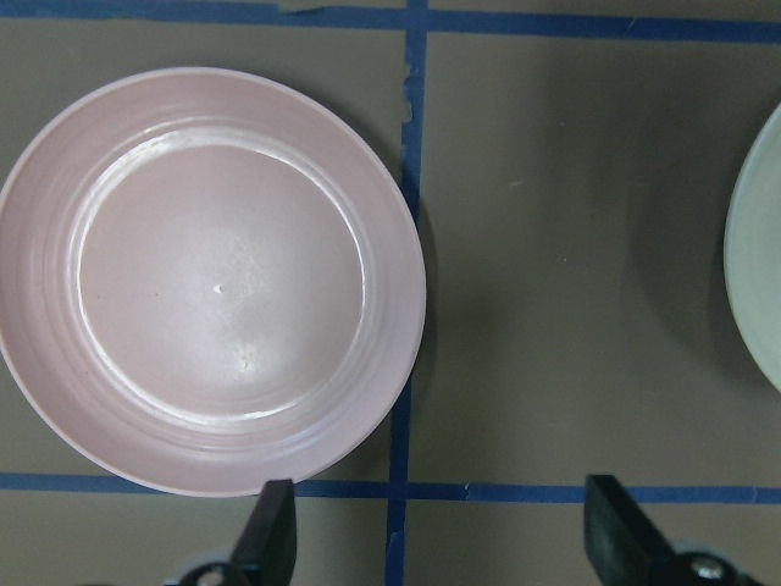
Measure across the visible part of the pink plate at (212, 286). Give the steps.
Actual size ≈ 20.6 cm
Edges: (212, 68), (212, 496)
Size in pixels = 496 - 68 = 428 px
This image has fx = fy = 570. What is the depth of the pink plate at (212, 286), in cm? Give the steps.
Distance = focal length * actual size / size in pixels = 570 * 20.6 / 428 = 27.4 cm
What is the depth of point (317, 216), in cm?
28.1
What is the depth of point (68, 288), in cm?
28.4
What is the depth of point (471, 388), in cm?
30.0
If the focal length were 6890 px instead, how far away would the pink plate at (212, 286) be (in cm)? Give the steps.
Distance = focal length * actual size / size in pixels = 6890 * 20.6 / 428 = 331.6 cm
